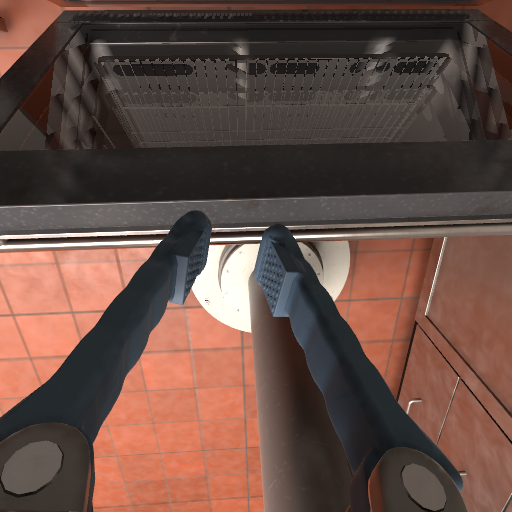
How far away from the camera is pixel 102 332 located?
9.4 centimetres

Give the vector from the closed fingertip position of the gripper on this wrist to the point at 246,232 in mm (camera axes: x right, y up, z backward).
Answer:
(0, 24, -234)

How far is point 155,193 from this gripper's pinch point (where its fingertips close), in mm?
189

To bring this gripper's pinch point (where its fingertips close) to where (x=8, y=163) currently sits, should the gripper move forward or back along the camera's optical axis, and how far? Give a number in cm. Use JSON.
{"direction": "forward", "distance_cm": 18.4}

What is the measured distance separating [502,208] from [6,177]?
523 millimetres

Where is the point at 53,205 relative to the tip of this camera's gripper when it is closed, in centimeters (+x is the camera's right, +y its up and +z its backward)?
(-18.3, 4.3, -14.6)

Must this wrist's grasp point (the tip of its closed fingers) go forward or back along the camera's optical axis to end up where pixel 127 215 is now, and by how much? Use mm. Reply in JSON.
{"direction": "forward", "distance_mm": 161}

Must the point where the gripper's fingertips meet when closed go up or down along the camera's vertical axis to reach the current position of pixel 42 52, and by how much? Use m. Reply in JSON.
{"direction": "up", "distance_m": 0.327}

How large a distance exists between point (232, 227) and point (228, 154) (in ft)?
0.287

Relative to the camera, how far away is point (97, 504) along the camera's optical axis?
1700 mm

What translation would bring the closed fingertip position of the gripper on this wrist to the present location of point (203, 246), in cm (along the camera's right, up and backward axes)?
(-1.4, -0.1, 1.4)

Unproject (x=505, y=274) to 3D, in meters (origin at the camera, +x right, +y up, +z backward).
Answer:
(0.568, -0.042, -0.764)

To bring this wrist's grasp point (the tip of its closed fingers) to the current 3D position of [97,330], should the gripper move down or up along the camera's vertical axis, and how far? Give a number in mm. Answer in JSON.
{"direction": "down", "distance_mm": 26}

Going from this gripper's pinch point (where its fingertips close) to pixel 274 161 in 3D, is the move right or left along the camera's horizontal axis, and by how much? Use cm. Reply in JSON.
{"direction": "right", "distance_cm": 3.2}

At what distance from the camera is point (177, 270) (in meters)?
0.137

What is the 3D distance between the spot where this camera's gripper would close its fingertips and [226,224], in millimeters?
182

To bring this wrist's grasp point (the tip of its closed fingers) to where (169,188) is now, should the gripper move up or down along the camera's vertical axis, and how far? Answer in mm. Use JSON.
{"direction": "up", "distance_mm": 63}

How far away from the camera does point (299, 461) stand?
1.509ft

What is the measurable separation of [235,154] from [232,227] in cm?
8.7

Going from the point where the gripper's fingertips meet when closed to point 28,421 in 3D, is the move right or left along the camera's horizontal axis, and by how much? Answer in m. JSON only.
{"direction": "left", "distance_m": 0.035}
